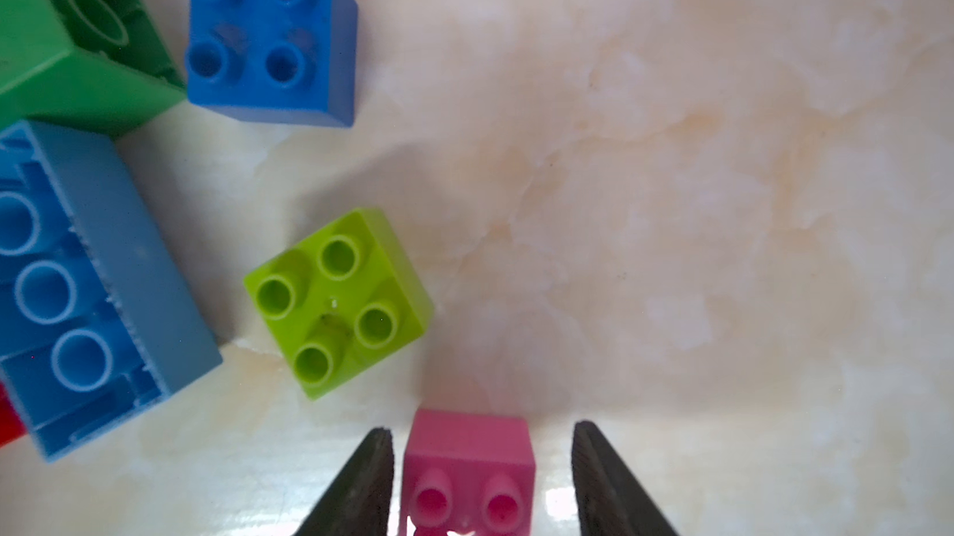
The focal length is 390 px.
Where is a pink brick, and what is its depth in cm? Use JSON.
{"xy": [469, 464], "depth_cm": 9.3}
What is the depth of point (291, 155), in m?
0.107
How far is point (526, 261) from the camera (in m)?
0.110
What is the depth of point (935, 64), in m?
0.109
